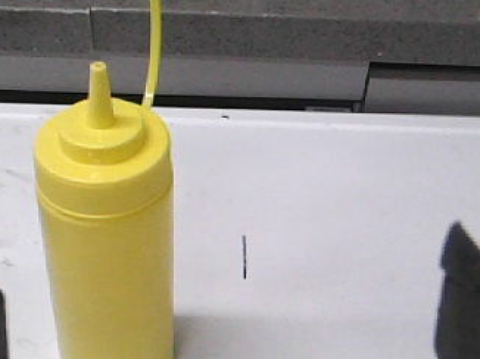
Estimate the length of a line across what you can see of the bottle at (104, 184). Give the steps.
Physical span: about 5.9 cm
Edge pixels: (38, 186), (173, 183)
Apparent span = sqrt((173 - 38)^2 + (186 - 183)^2) = 135 px
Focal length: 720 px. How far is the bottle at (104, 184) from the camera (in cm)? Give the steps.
Distance = focal length * physical span / apparent span = 720 * 5.9 / 135 = 31.5 cm
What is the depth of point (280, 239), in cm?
49.6
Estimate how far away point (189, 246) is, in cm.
48.9
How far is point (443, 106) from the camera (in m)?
0.615
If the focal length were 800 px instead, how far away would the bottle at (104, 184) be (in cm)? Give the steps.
Distance = focal length * physical span / apparent span = 800 * 5.9 / 135 = 35.0 cm
